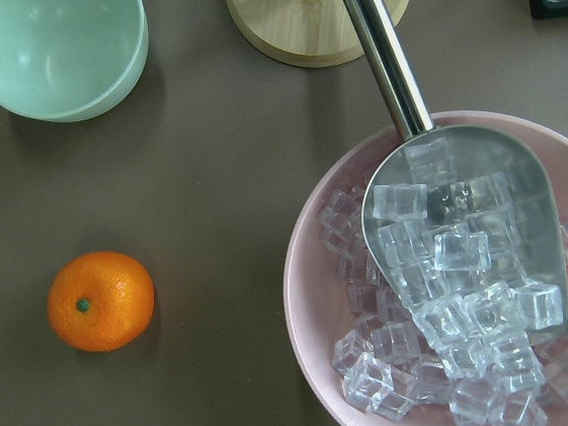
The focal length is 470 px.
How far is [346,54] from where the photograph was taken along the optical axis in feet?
1.216

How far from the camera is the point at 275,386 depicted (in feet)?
1.142

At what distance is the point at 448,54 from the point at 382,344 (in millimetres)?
230

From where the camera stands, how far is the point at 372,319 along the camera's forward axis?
1.035 feet

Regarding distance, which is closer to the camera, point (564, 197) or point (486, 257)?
point (486, 257)

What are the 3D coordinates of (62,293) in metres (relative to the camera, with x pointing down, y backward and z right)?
(0.055, -0.315, -0.151)

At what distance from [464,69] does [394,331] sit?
0.696 ft

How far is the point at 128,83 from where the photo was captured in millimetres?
342

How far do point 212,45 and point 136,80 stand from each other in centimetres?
7.3

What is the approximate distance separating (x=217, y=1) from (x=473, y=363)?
0.333 meters

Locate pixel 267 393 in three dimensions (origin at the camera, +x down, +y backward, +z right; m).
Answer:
(0.135, -0.348, -0.012)

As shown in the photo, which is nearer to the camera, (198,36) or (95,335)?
(95,335)

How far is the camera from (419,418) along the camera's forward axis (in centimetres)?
29.6

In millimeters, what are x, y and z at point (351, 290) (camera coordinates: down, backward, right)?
(55, -332, 48)

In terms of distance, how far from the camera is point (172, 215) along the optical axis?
14.62 inches

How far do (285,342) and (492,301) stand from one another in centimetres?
15.5

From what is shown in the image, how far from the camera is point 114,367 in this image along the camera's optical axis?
35.9 centimetres

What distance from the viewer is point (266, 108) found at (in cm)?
37.7

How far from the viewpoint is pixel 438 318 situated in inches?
10.33

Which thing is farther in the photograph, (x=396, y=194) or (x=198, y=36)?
(x=198, y=36)

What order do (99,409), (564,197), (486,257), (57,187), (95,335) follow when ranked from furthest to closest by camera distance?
(57,187)
(99,409)
(95,335)
(564,197)
(486,257)

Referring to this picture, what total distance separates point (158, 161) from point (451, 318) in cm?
24.8

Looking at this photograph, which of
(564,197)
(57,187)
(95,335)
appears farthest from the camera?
(57,187)
